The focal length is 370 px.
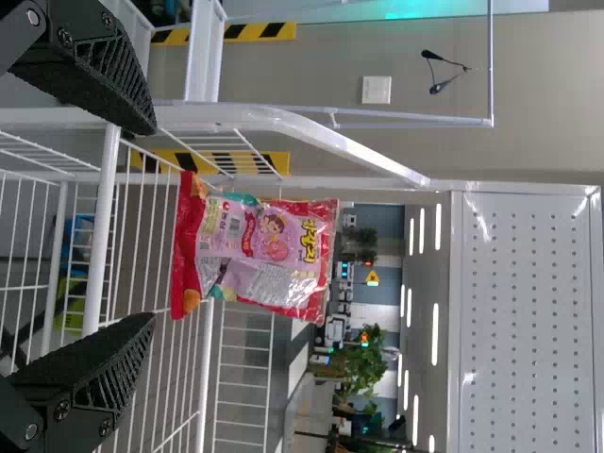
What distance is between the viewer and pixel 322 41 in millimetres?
1670

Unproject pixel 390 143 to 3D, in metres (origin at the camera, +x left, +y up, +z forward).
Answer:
(-0.372, 0.330, 1.550)

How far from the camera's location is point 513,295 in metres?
0.490

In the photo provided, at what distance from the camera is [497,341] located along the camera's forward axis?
0.486m

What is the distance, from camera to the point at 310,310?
519 millimetres

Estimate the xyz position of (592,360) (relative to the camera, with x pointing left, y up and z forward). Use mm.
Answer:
(-373, -176, 470)

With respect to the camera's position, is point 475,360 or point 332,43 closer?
point 475,360

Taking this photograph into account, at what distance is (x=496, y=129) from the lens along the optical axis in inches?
58.16

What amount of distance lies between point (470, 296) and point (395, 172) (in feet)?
0.670

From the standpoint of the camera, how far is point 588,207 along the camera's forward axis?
48.9cm

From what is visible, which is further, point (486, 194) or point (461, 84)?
point (461, 84)

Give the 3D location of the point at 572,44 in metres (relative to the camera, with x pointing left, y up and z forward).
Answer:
(-1.086, 0.714, 1.471)

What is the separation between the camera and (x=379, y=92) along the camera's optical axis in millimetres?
1579

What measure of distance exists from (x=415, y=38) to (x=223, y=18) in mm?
848

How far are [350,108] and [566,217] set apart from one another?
1225 mm

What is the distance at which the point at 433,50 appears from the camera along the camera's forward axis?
157.0 centimetres

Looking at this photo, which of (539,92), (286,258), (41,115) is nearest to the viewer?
(41,115)

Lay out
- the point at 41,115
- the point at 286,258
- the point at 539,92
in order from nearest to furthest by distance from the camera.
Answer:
the point at 41,115
the point at 286,258
the point at 539,92

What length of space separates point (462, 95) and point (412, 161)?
34.3 cm

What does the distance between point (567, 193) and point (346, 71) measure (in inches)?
51.47

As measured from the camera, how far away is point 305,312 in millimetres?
518

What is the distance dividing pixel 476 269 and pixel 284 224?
0.266 metres

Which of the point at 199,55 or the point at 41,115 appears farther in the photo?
the point at 199,55
